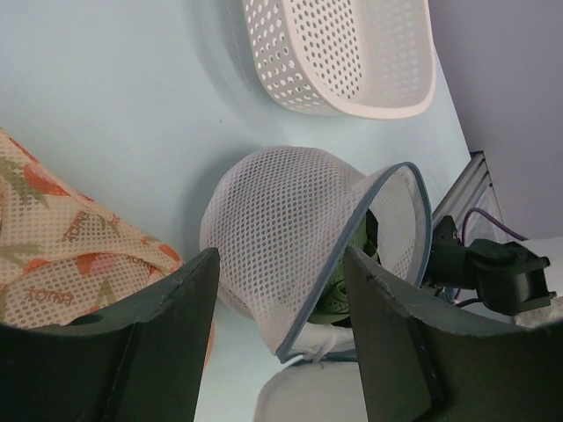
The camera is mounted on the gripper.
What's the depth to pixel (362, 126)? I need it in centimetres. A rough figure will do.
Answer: Somewhere near 46 centimetres.
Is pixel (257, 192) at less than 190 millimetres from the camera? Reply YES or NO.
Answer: NO
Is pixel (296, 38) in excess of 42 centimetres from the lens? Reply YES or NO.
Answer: NO
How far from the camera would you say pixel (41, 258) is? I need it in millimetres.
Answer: The depth is 200 millimetres.
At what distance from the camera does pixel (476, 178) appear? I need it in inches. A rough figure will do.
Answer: I'd say 27 inches.
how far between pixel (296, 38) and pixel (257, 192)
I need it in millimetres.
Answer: Somewhere around 128 millimetres.
